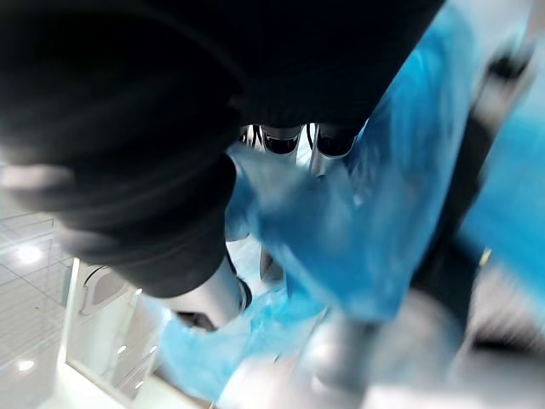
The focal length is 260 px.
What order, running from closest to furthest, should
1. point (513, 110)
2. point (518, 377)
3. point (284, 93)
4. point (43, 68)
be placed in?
1. point (43, 68)
2. point (284, 93)
3. point (518, 377)
4. point (513, 110)

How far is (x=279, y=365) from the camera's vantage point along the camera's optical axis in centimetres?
14.8

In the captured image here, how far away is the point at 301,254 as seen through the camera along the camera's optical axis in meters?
0.124

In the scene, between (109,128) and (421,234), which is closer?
(109,128)

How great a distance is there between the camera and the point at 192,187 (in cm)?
6.1

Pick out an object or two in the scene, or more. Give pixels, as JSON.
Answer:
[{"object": "blue bag", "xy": [341, 239]}]

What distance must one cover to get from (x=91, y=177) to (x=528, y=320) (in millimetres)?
220

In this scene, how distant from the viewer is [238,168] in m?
0.126

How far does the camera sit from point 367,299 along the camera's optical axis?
12.6 centimetres

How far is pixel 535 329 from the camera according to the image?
0.465 ft

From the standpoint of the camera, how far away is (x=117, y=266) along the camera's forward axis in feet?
0.240

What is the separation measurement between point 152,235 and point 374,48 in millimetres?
66

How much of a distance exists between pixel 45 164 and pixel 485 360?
0.198 metres

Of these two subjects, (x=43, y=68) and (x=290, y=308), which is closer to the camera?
(x=43, y=68)

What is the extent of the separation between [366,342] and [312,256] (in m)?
0.058

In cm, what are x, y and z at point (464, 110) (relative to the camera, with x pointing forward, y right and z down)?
(15.5, 12.1, -6.4)

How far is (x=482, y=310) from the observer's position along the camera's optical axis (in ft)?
0.502

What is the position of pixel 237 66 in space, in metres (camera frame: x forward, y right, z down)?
(0.049, -0.005, -0.029)
